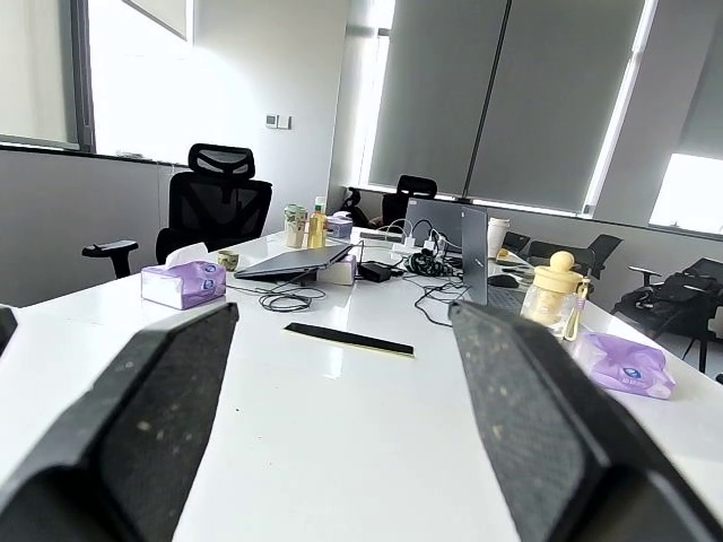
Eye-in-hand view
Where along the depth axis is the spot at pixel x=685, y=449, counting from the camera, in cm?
40.8 centimetres.

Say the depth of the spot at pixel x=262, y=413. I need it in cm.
37.4 centimetres.

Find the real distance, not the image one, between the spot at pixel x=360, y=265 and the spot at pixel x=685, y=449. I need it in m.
0.718 metres.

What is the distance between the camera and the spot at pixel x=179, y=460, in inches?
2.9 inches.

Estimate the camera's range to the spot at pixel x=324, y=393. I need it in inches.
16.7 inches.

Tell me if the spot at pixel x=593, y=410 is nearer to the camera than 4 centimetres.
No.

